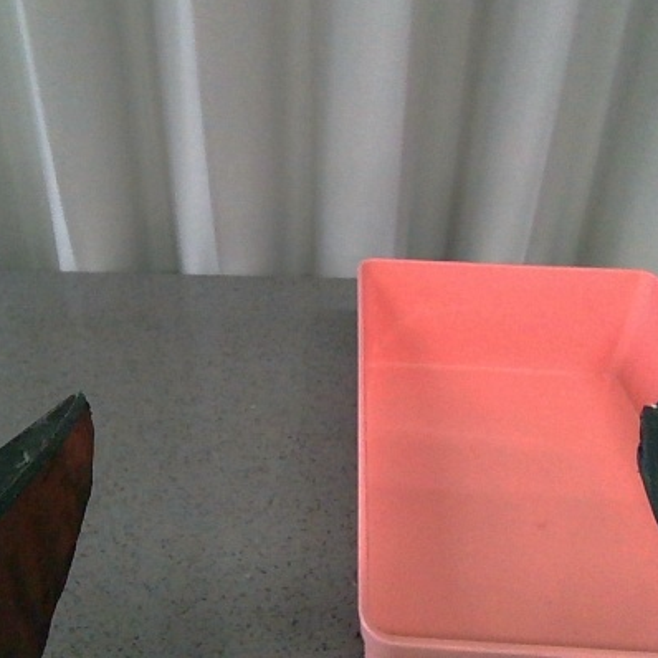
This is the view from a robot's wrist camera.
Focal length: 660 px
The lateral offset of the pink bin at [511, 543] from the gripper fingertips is 127 millimetres right.
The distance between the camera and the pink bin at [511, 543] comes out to 422 millimetres.
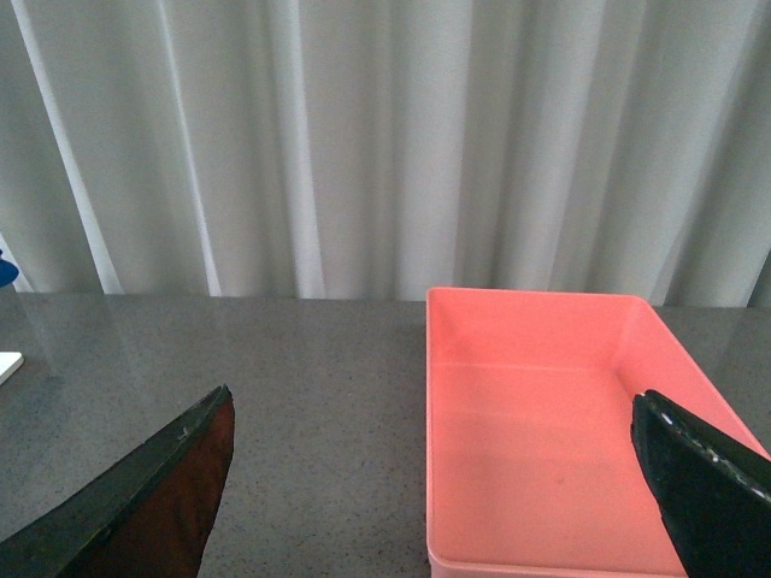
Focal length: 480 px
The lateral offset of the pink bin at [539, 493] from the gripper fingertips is 127 millimetres right.
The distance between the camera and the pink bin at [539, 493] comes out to 423 millimetres.
